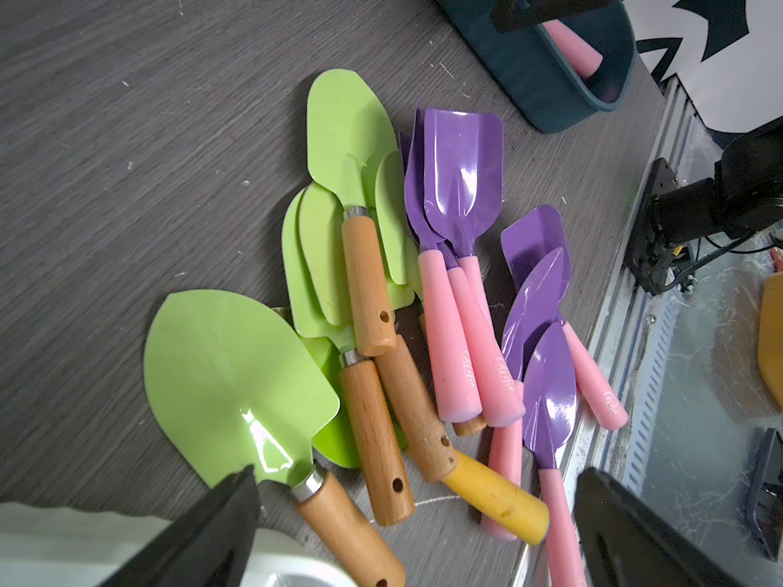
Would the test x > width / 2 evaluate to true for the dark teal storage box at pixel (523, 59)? Yes.
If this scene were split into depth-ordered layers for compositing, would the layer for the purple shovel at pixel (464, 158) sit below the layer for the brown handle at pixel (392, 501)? Yes.
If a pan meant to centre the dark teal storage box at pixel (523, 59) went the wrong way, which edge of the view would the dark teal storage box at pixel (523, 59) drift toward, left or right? Right.
